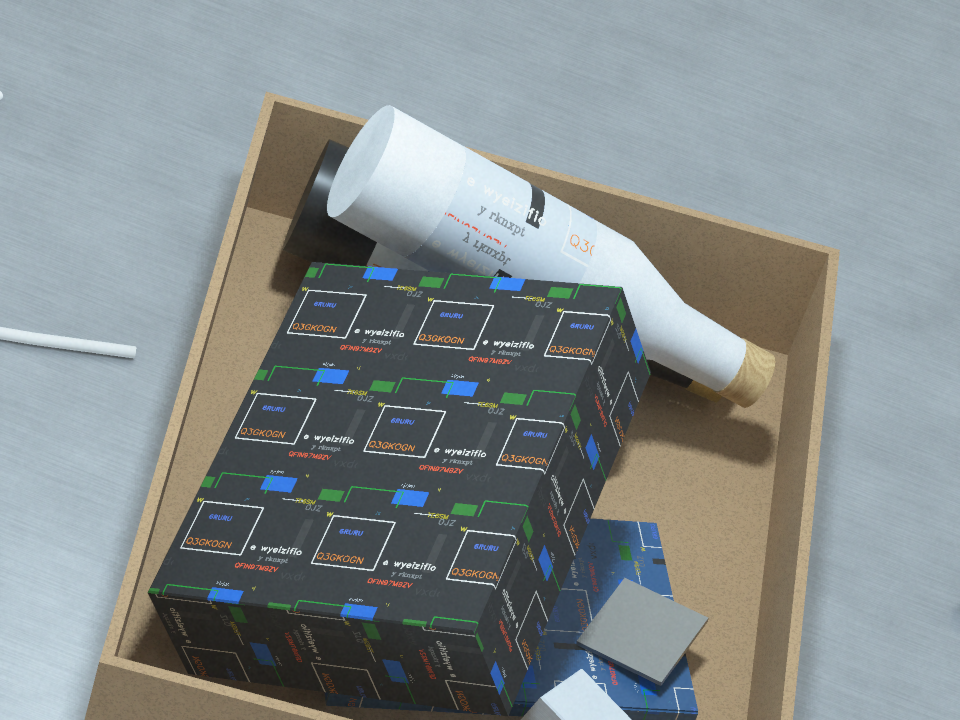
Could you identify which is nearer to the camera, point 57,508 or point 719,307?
point 57,508

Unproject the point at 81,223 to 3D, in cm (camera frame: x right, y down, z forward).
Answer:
(-20.1, -6.9, 190.4)

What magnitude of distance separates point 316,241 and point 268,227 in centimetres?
7.6

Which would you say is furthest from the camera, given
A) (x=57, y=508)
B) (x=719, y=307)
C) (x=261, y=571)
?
(x=719, y=307)

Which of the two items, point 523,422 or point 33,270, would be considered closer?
point 523,422

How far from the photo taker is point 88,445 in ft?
5.882

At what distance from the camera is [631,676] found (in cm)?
175.1

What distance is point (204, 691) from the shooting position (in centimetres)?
159.9

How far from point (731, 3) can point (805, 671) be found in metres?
0.512

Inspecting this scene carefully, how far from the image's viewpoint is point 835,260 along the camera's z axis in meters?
1.904

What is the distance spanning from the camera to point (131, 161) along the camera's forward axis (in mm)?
1947

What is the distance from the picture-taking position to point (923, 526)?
1.890 metres

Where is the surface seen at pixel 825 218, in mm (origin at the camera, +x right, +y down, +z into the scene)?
(187, -77, 2048)

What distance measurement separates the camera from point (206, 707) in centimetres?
160.6

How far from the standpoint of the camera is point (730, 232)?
1.906 metres

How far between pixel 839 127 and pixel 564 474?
50.2cm

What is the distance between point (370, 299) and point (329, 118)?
173mm
